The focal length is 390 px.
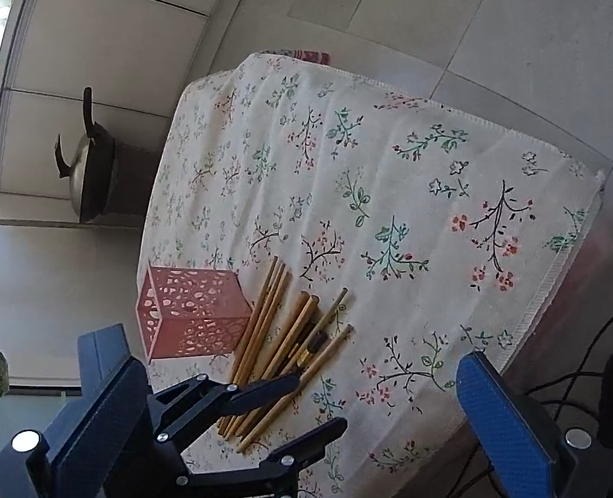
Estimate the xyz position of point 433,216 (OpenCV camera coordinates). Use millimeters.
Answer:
(78, -20, 227)

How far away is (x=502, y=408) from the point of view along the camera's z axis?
80 millimetres

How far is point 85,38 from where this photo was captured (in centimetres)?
96.4

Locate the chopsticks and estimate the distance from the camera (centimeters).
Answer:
[290, 346], 32.5 centimeters

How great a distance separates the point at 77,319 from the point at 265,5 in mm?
1061

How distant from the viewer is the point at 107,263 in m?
1.123

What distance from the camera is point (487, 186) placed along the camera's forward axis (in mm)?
200

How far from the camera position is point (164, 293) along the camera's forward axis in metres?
0.349

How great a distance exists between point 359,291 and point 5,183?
4.714 ft

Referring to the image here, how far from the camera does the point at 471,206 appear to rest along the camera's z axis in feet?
0.679

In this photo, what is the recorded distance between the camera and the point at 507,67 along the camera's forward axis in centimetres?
43.6

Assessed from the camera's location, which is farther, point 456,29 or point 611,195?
point 456,29

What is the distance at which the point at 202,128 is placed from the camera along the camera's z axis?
52.1cm

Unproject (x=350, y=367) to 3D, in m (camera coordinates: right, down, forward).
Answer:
(0.032, 0.087, 0.275)

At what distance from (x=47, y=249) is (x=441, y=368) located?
1.221 metres

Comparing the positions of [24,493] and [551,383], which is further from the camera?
[551,383]

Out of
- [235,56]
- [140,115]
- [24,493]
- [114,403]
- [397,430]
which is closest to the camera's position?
[24,493]

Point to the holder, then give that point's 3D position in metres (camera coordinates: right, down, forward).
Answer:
(190, 313), at (-0.109, 0.061, 0.348)

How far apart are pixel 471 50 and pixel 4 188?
4.917ft
